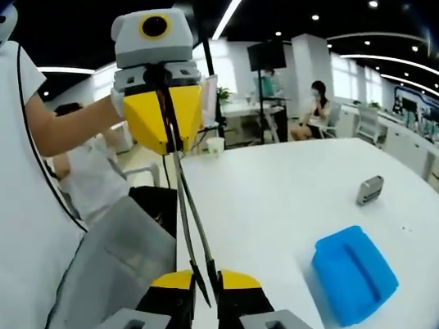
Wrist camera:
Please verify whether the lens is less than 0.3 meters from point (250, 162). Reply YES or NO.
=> NO
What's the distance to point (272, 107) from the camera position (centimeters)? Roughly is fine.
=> roughly 220 centimeters
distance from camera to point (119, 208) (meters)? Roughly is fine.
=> roughly 0.27 meters
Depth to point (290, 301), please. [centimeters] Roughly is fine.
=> roughly 19 centimeters
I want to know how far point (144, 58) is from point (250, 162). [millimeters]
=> roughly 573 millimeters
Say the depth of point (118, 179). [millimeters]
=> roughly 891 millimeters
